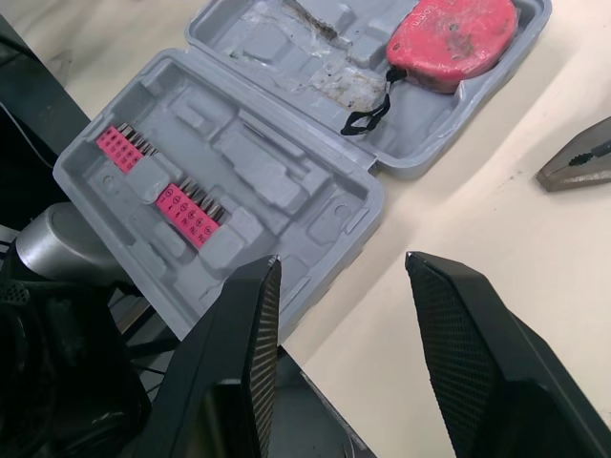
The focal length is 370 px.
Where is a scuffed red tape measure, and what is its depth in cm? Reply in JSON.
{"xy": [449, 42], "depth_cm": 19.1}
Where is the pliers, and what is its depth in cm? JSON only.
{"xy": [582, 164], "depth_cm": 16.3}
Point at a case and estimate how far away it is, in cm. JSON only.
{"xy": [242, 114], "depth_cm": 22.4}
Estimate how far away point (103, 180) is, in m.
0.248
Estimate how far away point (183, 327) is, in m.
0.180
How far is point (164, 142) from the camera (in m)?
0.245
